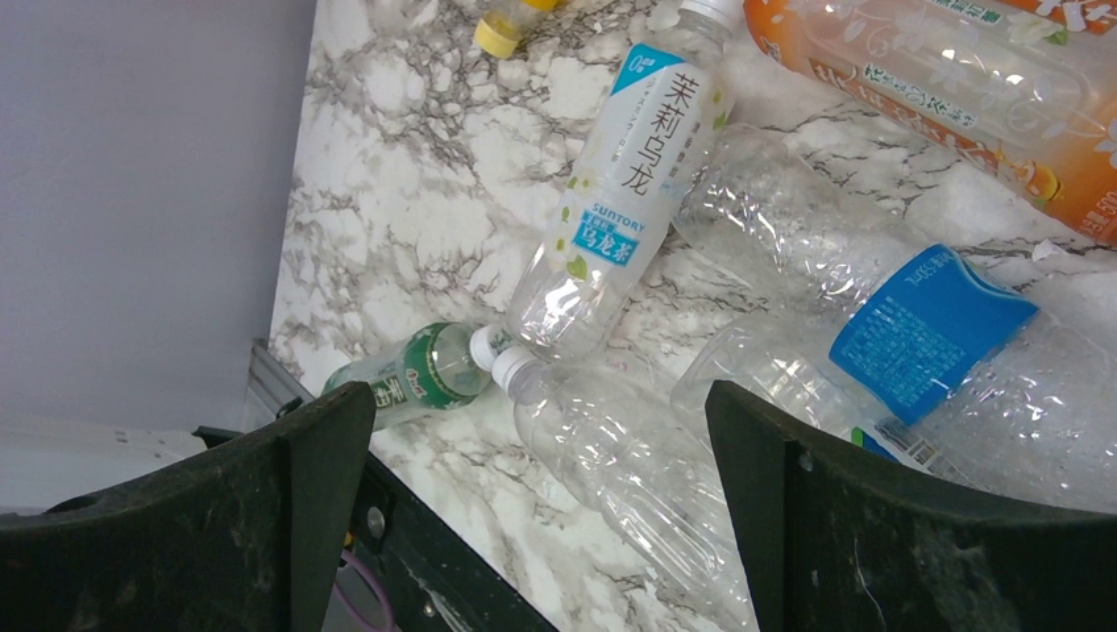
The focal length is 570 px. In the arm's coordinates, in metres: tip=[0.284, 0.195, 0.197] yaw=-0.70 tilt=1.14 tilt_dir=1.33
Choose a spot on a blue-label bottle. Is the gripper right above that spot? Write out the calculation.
Blue-label bottle: pixel (922, 328)
Going straight down, the gripper lands at: (804, 375)
Offset right in the image ≈ 0.065 m
Offset up in the image ≈ 0.017 m
Image right, in the arm's axes = (cos(yaw), sin(yaw)) = (cos(-0.70), sin(-0.70)) = (0.765, -0.644)
Image up, in the arm's axes = (-sin(yaw), cos(yaw)) = (0.644, 0.765)
Move = offset right × image right + offset up × image up = 0.065 × (0.765, -0.644) + 0.017 × (0.644, 0.765) = (0.061, -0.029) m
New position = tip + move = (0.284, 0.195) + (0.061, -0.029) = (0.345, 0.166) m
Length of the move = √(0.061² + (-0.029)²) = 0.068 m
Lined up (within 0.02 m)? 0.068 ≥ 0.02, so no
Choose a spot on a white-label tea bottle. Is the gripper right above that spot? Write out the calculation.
White-label tea bottle: pixel (614, 211)
Going straight down, the gripper lands at: (804, 375)
Offset right in the image ≈ -0.070 m
Offset up in the image ≈ 0.085 m
Image right, in the arm's axes = (cos(yaw), sin(yaw)) = (cos(-0.70), sin(-0.70)) = (0.765, -0.644)
Image up, in the arm's axes = (-sin(yaw), cos(yaw)) = (0.644, 0.765)
Move = offset right × image right + offset up × image up = -0.070 × (0.765, -0.644) + 0.085 × (0.644, 0.765) = (0.001, 0.110) m
New position = tip + move = (0.284, 0.195) + (0.001, 0.110) = (0.285, 0.305) m
Length of the move = √(0.001² + 0.110²) = 0.110 m
Lined up (within 0.02 m)? 0.110 ≥ 0.02, so no
